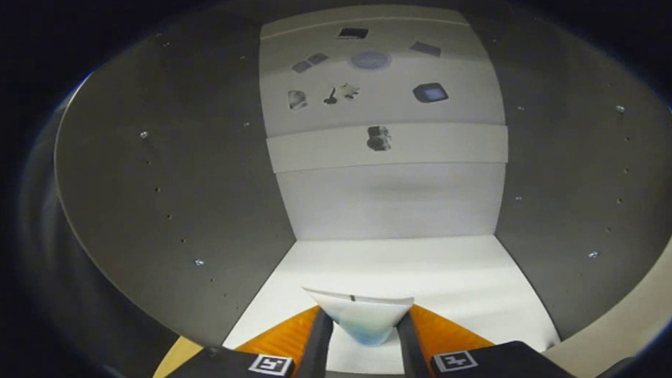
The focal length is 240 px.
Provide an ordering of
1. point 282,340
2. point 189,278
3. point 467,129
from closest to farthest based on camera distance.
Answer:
point 282,340
point 189,278
point 467,129

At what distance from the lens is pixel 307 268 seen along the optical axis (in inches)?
13.36

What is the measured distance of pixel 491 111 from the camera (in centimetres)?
29.1

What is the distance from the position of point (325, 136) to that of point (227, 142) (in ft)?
0.49

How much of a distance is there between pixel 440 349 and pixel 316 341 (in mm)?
59

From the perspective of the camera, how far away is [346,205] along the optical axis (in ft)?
1.31

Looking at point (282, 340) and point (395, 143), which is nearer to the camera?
point (282, 340)

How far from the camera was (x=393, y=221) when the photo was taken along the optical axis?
387 millimetres

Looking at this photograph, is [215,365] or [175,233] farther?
[175,233]

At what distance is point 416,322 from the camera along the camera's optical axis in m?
0.10

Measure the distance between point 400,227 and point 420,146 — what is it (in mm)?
159

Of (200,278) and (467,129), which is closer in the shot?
(200,278)

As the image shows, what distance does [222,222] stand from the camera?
27.6 cm

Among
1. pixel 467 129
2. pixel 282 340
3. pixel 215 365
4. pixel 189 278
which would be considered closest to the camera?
pixel 215 365

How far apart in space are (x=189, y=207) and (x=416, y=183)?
12.53 inches

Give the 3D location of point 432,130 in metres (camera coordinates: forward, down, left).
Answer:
(0.329, -0.106, -0.140)

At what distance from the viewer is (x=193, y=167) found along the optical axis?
0.24 meters

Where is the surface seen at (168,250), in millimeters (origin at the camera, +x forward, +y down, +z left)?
(190, 61, 172)

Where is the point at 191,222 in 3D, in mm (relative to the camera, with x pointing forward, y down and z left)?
(230, 35, 162)

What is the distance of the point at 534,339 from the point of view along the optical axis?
0.12 metres

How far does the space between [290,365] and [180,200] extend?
0.22 metres

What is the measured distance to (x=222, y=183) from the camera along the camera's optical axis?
289 mm

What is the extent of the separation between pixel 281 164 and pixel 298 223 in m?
0.13
